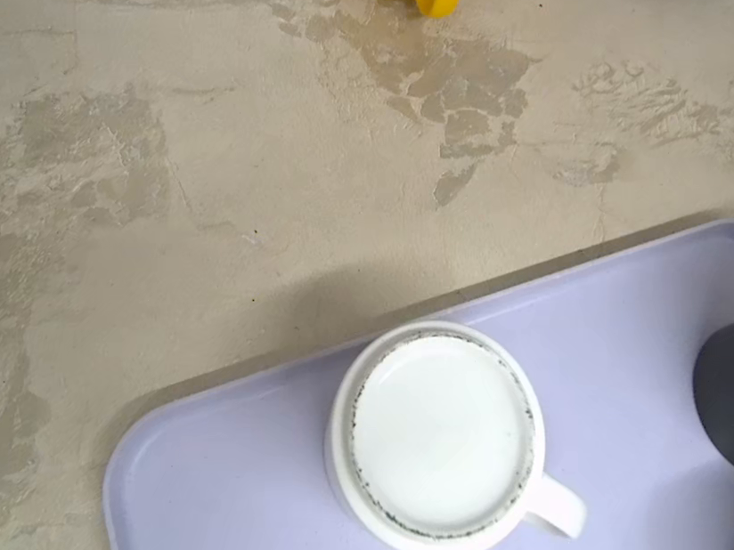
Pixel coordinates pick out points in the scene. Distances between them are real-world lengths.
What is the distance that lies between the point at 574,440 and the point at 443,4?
0.233 meters

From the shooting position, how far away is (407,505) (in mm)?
213

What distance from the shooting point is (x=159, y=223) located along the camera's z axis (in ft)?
1.070

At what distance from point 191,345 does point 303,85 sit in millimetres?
156

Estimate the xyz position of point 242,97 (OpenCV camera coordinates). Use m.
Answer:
(-0.071, -0.096, 0.353)

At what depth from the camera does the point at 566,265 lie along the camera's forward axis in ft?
1.103

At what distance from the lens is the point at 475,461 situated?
8.63 inches

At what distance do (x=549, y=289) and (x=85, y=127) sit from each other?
0.268 m

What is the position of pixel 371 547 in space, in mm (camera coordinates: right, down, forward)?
(3, 120, 281)

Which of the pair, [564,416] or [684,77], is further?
[684,77]

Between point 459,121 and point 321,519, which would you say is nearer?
point 321,519

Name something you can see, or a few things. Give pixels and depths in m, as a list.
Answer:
- inverted white mug [436,438]: 0.220 m

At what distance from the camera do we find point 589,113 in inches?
14.51

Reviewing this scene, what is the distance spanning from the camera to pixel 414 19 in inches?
14.94

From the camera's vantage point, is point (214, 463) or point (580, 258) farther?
point (580, 258)

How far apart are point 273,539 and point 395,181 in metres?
0.186

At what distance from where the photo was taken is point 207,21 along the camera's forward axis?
367 millimetres

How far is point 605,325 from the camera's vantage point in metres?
0.323
